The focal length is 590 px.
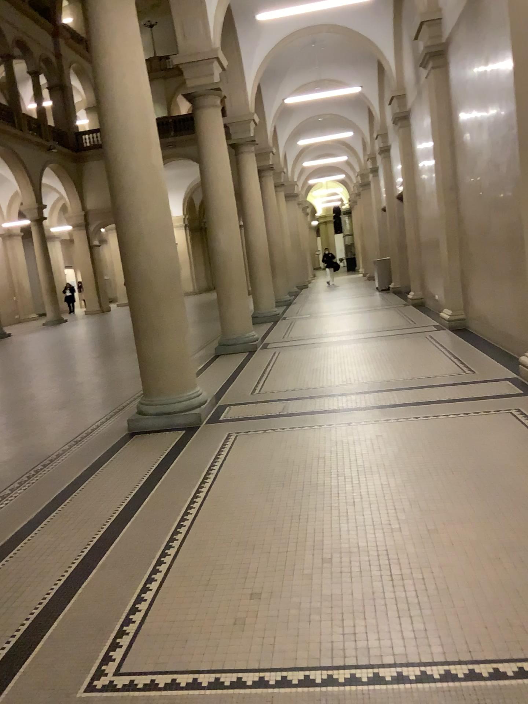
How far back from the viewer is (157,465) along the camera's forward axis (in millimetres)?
4379

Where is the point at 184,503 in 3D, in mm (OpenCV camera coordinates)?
(-486, 985, 3627)

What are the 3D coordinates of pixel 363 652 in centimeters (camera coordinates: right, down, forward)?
(36, 111, 212)

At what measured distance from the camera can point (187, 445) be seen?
4746mm

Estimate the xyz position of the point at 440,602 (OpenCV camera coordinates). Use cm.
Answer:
(71, 103, 234)

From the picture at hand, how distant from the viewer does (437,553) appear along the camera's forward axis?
2.71 meters

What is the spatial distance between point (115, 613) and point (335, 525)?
119 centimetres

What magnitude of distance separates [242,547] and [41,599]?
97cm

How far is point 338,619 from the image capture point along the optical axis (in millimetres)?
2318

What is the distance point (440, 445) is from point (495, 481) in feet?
2.32

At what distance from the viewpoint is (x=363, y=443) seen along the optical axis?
14.3 ft

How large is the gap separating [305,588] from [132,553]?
1013 millimetres

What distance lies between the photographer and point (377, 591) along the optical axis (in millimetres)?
2475

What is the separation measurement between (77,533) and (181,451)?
1337mm

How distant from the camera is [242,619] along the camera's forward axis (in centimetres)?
239

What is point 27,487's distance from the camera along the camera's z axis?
4.28m

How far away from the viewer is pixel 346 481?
3680 millimetres
